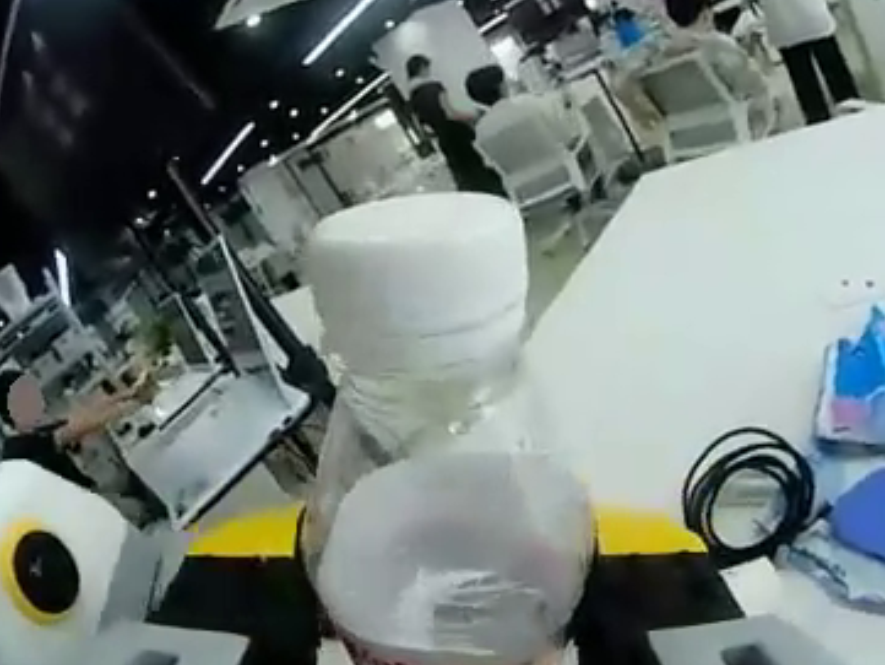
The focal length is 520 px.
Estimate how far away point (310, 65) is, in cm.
544.4
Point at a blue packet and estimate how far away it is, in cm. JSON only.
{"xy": [878, 381], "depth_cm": 29.2}
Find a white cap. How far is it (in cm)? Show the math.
Location: (420, 273)
Opposite edges: (311, 290), (526, 271)
Apparent size = √((526 − 311)² + (290 − 271)²) = 216 px
True size ≈ 3.5 cm
Depth = focal length × true size ÷ apparent size = 520 × 3.5 ÷ 216 = 8.4 cm
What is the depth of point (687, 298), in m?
0.64
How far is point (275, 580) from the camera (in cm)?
7.9
